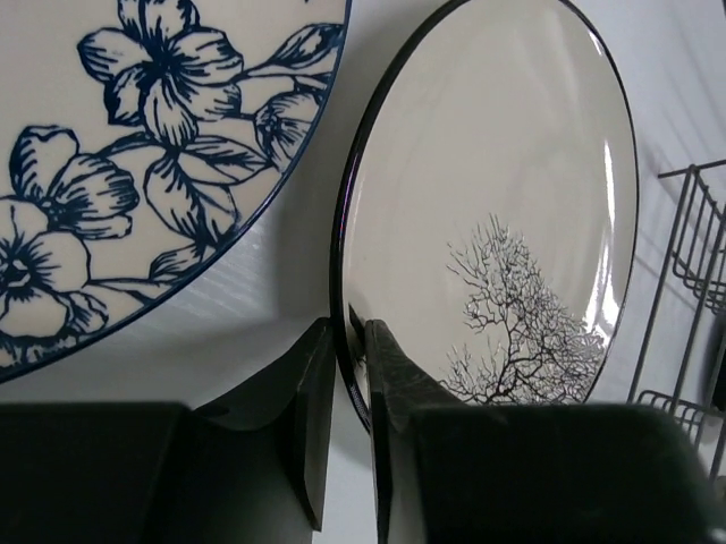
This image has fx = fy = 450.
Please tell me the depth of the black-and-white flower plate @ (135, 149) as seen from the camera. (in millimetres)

104 millimetres

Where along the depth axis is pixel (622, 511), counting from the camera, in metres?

0.029 metres

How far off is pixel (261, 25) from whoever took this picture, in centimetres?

11.5 centimetres

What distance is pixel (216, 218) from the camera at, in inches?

4.2 inches

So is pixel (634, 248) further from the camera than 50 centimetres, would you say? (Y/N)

N

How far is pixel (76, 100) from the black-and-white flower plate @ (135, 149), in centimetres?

1.5 centimetres

